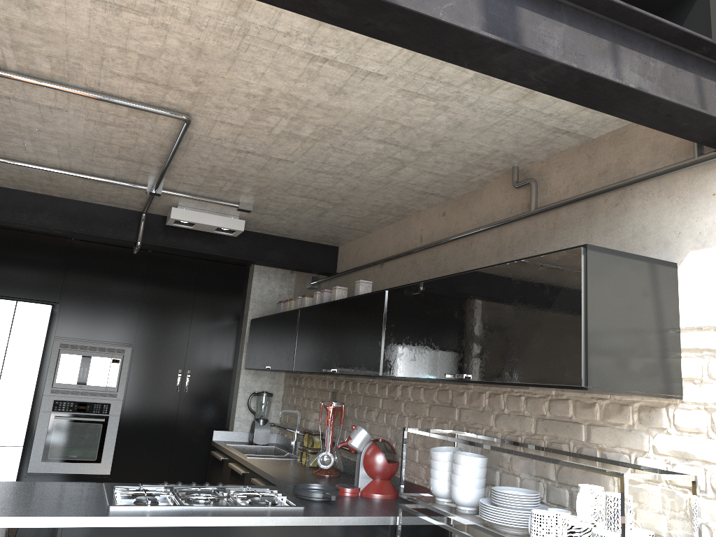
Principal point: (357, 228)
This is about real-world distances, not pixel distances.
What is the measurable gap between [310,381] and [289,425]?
552 millimetres

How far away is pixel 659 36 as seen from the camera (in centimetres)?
173

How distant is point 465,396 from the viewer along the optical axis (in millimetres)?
2902

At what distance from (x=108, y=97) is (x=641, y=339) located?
2056 millimetres

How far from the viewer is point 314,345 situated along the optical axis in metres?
3.76

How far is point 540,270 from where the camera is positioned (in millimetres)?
1989

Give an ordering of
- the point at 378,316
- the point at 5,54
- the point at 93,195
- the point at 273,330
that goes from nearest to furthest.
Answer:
the point at 5,54
the point at 378,316
the point at 93,195
the point at 273,330

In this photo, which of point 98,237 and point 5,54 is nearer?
point 5,54

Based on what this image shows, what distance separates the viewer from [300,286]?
17.9 feet

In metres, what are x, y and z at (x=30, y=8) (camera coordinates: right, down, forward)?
(-0.98, -0.66, 1.86)

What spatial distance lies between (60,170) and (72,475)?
2.65 metres

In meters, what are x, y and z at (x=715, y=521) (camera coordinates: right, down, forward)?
(1.00, 0.82, 1.72)

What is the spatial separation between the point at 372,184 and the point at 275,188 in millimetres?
566

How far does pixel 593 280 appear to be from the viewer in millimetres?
1812

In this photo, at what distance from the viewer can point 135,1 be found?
5.80ft

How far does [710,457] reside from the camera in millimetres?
1761

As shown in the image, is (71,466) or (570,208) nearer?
(570,208)

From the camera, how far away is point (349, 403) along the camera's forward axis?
4.08 m

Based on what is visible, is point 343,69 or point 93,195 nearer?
point 343,69

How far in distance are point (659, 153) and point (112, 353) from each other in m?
4.37

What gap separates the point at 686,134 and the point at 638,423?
3.06 ft

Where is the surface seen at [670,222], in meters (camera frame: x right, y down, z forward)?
(1.02, -0.02, 2.02)

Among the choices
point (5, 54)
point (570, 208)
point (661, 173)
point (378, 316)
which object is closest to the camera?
point (661, 173)
